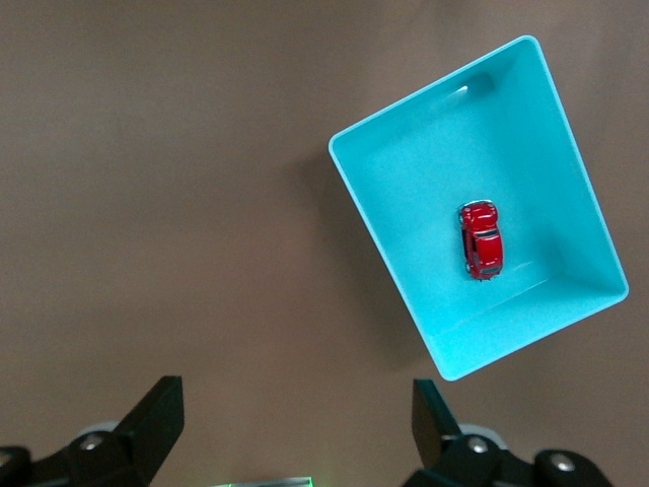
To grasp the blue box at (385,223), the jaws have to slide right.
The red beetle toy at (481,239) lies roughly 16 inches from the fingertips.
Counting only the direction the gripper points, the blue box at (385,223) is ahead of the jaw tips by 15 inches.
For the arm to point straight at the blue box at (385,223), its up/down shift in the gripper's own frame is 2 inches up.
